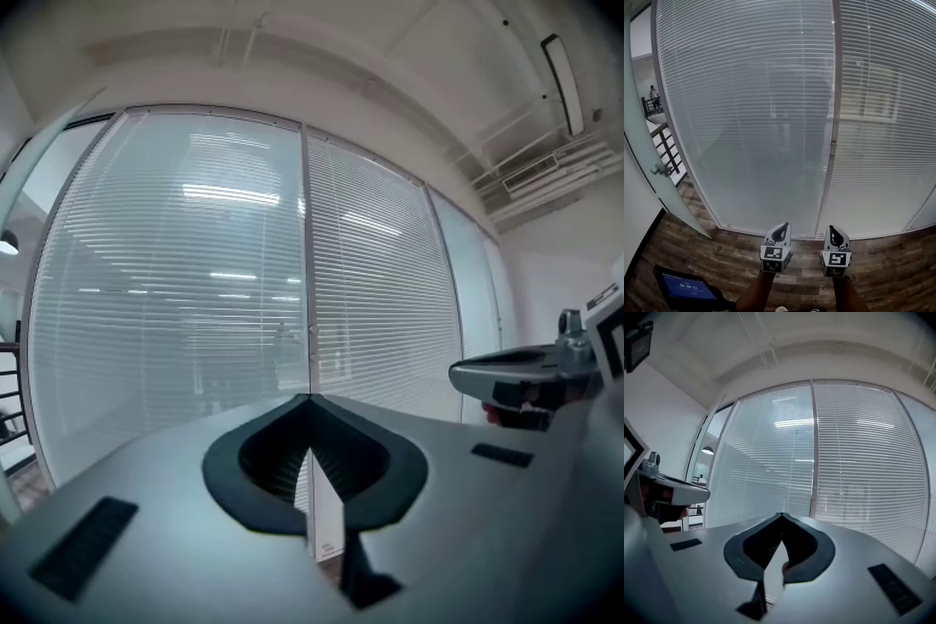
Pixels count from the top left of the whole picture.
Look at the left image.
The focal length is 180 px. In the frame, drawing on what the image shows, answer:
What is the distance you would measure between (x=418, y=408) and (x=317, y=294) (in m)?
0.702

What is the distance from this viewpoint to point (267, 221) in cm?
58.3

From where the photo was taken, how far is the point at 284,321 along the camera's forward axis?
0.563 metres

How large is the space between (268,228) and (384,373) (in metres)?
0.688

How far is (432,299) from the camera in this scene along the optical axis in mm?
870

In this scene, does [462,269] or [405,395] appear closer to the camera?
[405,395]

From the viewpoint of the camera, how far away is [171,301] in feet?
1.442

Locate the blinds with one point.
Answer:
(187, 304)

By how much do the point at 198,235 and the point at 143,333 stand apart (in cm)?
32.8

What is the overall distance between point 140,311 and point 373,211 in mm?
995

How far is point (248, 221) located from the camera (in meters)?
0.557

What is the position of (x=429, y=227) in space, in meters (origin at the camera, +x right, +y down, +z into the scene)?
(0.743, -0.534, 0.988)

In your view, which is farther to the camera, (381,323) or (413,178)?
(413,178)

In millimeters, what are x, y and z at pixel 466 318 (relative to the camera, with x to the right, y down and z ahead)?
(990, 45, 984)

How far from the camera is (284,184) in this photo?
629mm

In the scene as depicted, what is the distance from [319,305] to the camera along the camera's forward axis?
0.614 metres

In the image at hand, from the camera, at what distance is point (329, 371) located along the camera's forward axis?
59.2 centimetres

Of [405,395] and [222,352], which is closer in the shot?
[222,352]
